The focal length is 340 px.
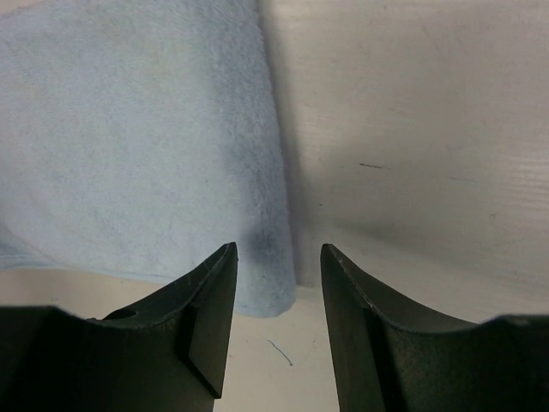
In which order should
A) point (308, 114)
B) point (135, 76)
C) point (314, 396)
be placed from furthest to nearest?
point (314, 396), point (135, 76), point (308, 114)

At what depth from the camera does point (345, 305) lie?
99 mm

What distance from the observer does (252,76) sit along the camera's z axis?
14.9 centimetres

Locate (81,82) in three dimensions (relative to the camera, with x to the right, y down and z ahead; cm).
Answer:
(-11.7, -7.5, 19.4)

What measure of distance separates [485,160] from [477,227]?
2.9 cm

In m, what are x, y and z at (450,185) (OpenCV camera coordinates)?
(0.070, -0.011, 0.139)

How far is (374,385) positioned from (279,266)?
12.2cm

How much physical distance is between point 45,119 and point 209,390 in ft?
0.71

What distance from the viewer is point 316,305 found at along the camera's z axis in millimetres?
198

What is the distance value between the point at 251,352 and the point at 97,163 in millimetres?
166

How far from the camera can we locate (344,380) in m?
0.10

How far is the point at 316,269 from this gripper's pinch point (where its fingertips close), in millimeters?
45

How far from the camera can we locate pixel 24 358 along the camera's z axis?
3.2 cm

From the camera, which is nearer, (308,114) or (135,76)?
(308,114)

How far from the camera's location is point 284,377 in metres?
0.24

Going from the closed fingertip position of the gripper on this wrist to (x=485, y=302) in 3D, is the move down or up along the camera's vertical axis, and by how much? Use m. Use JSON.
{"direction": "down", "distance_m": 0.024}

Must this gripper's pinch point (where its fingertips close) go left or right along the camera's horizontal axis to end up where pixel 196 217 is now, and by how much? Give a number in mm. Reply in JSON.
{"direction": "left", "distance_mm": 48}

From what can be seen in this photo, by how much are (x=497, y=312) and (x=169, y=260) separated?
0.612ft

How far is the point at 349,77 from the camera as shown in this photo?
138mm

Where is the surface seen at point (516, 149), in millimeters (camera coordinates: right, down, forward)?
(88, -23, 124)

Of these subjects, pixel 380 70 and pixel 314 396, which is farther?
pixel 314 396

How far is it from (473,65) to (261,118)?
0.285 ft

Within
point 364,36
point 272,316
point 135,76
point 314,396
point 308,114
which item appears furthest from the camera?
point 314,396

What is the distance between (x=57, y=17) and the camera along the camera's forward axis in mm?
181

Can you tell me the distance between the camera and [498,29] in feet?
0.37

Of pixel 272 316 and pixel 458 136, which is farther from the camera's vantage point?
pixel 272 316

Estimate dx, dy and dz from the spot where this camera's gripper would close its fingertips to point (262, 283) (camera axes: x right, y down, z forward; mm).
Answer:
(-10, 23, 44)
